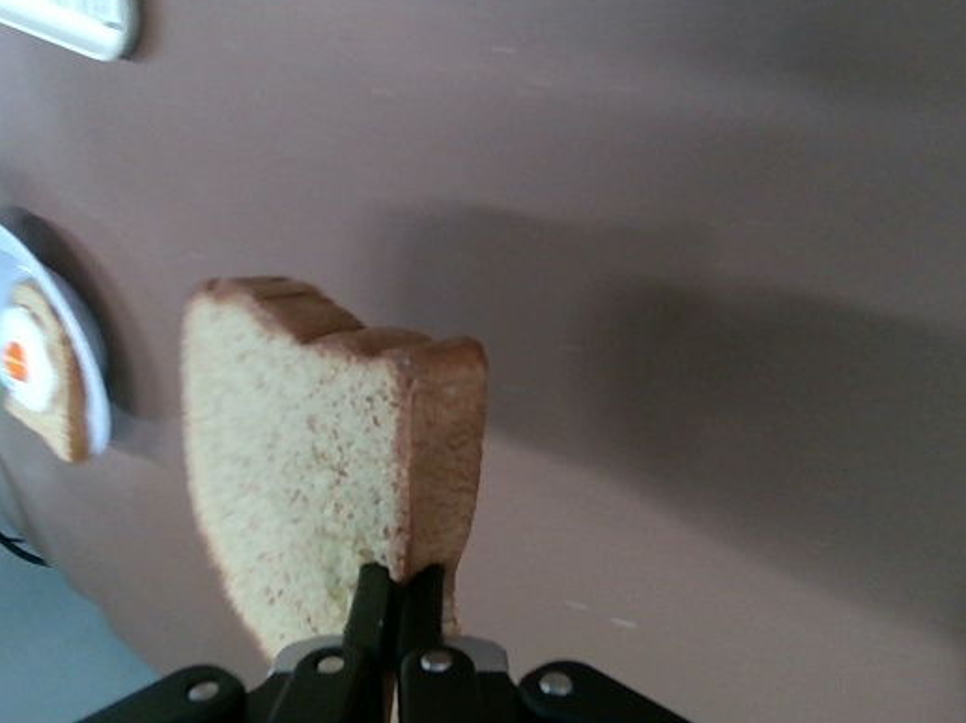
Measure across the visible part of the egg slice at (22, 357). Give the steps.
Real span ~ 8.8 cm
Edge pixels: (6, 308), (40, 409)
Span in pixels = sqrt((40 - 6)**2 + (409 - 308)**2) = 107 px
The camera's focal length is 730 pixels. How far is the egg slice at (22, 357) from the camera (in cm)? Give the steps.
Depth = focal length * real span / span in pixels = 730 * 8.8 / 107 = 60.0 cm
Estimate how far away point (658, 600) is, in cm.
33.4
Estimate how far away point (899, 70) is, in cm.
20.2
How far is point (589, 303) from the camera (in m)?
0.293
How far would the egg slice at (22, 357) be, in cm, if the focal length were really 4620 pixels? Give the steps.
Depth = focal length * real span / span in pixels = 4620 * 8.8 / 107 = 380.0 cm
